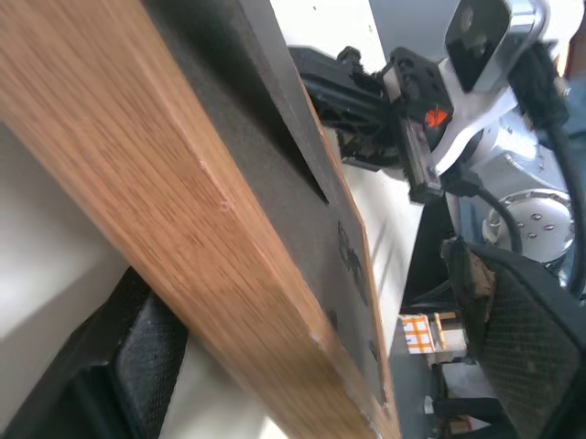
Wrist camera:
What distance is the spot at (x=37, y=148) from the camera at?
The spot at (x=37, y=148) sits about 2.1in away.
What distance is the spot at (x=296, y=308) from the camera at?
The spot at (x=296, y=308) sits about 2.4in away.
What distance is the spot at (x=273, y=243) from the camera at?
The spot at (x=273, y=243) sits about 2.5in away.
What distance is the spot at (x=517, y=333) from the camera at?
The spot at (x=517, y=333) sits about 2.7in away.
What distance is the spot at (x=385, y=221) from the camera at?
The spot at (x=385, y=221) sits about 13.2in away.
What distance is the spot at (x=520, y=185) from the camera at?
The spot at (x=520, y=185) sits about 9.3in away.
